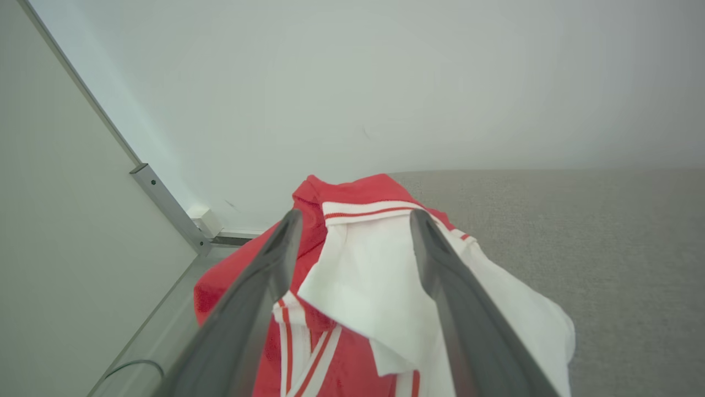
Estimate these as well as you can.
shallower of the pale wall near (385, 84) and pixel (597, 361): Pixel (597, 361).
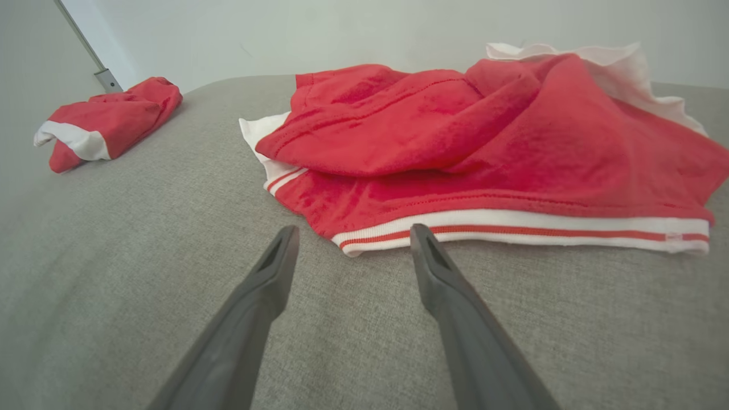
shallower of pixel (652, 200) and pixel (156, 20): Pixel (652, 200).
